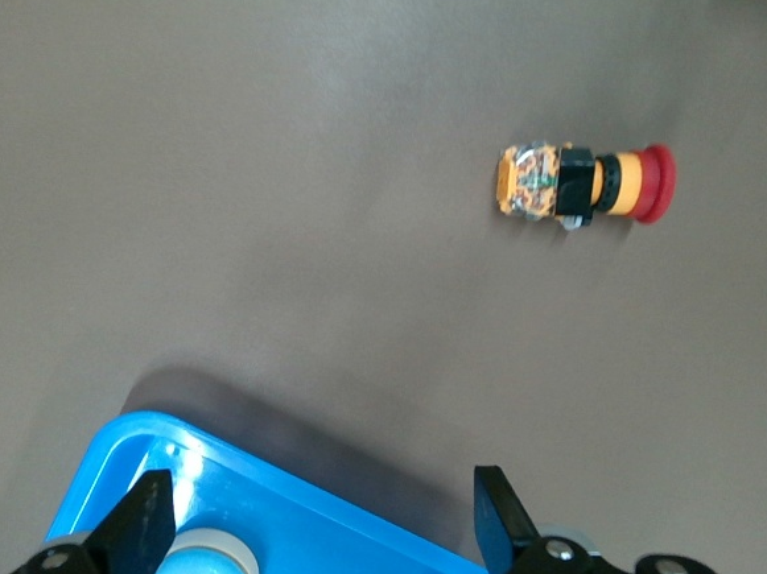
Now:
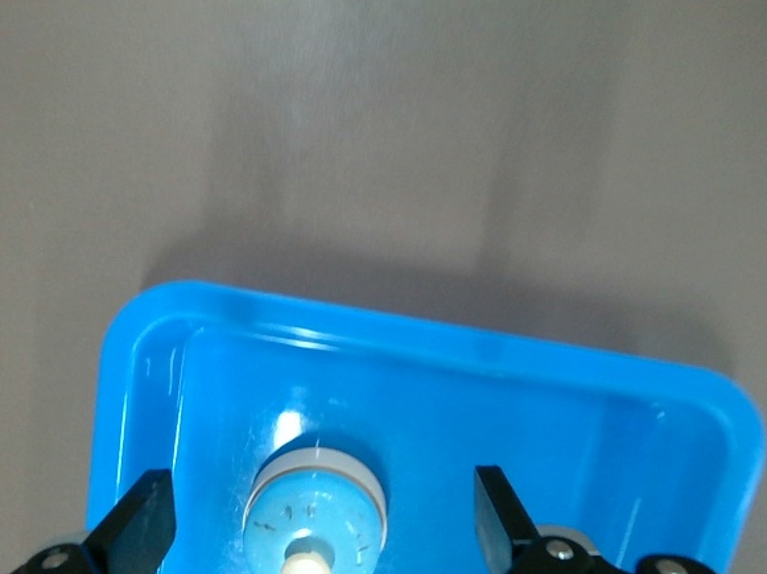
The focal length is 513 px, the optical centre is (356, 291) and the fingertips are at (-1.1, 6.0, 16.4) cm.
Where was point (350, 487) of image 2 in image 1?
[235, 570]
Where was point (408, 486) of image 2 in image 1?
out of view
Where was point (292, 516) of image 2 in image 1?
out of view
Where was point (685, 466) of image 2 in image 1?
out of view
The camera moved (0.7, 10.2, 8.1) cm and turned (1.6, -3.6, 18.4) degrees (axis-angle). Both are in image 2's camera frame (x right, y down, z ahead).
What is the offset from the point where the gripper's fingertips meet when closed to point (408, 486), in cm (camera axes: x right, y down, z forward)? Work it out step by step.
In image 1: out of view, so can't triangulate
Depth ≈ 23.6 cm
Right of the camera = (x − centre x) × depth ÷ focal length = (408 − 356) × 23.6 ÷ 513 = 2.4 cm
Down from the camera = (y − centre y) × depth ÷ focal length = (486 − 291) × 23.6 ÷ 513 = 9.0 cm
From the fingertips = (right, down, depth) − fingertips = (2.4, 9.0, 23.6) − (-1.1, 6.0, 16.4) = (3.5, 3.0, 7.2) cm
Between the fingers? no
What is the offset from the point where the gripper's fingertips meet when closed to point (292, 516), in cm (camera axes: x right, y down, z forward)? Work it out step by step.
In image 1: out of view, so can't triangulate
Depth ≈ 20.3 cm
Right of the camera = (x − centre x) × depth ÷ focal length = (292 − 356) × 20.3 ÷ 513 = -2.5 cm
Down from the camera = (y − centre y) × depth ÷ focal length = (516 − 291) × 20.3 ÷ 513 = 8.9 cm
From the fingertips = (right, down, depth) − fingertips = (-2.5, 8.9, 20.3) − (-1.1, 6.0, 16.4) = (-1.4, 2.9, 3.9) cm
Between the fingers? no
